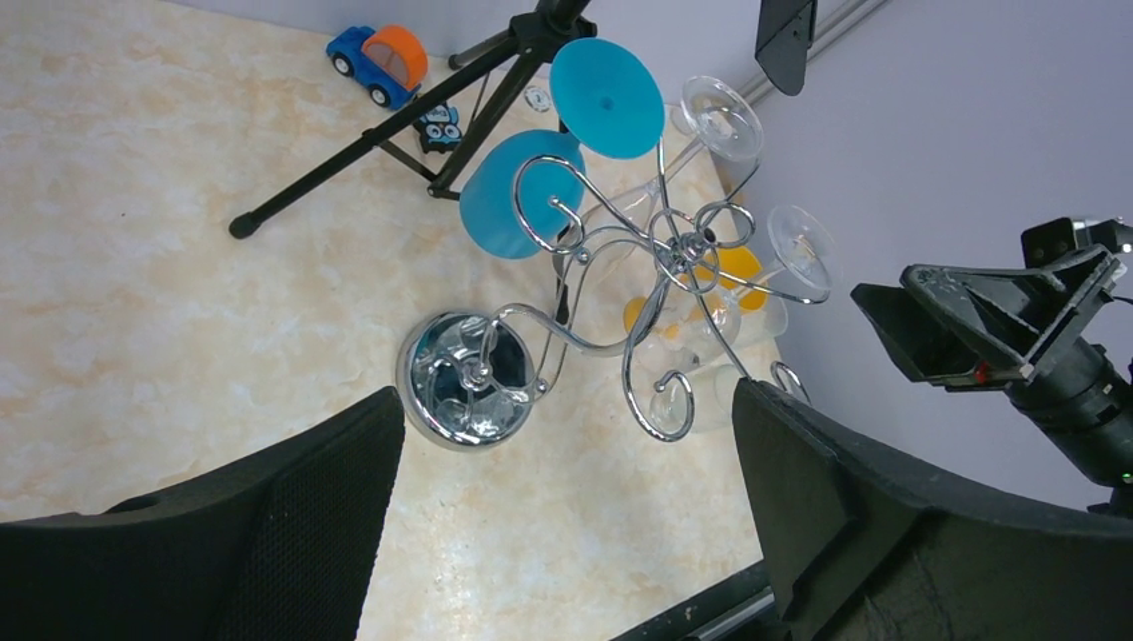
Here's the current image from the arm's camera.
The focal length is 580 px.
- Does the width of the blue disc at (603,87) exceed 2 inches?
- Yep
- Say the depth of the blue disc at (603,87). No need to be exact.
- 13 inches
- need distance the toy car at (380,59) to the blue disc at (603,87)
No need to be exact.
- 15 inches
